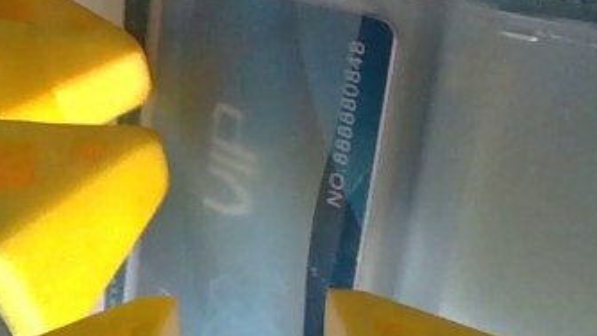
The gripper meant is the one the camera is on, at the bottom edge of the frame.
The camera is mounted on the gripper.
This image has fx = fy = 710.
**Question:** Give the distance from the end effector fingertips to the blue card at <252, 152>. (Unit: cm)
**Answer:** about 4.6cm

